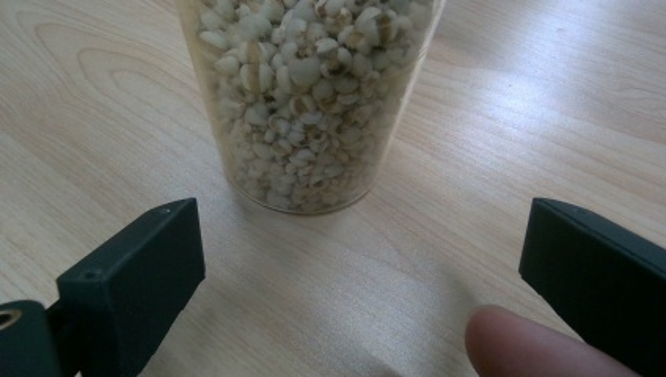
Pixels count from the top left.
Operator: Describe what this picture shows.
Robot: A clear container filled with pale grains stands on a light wooden surface, with two dark gripper jaws in front of it and a fingertip at the bottom edge.
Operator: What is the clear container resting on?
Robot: A light wood-grain surface
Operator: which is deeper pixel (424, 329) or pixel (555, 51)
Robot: pixel (555, 51)
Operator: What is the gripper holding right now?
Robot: Nothing
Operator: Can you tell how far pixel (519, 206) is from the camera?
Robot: approx. 16.0 cm
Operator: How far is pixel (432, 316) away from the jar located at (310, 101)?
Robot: approx. 9.2 cm
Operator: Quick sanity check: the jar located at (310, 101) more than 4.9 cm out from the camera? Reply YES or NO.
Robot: YES
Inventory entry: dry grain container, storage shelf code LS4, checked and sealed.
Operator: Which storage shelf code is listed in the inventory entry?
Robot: The listed storage shelf code is LS4.
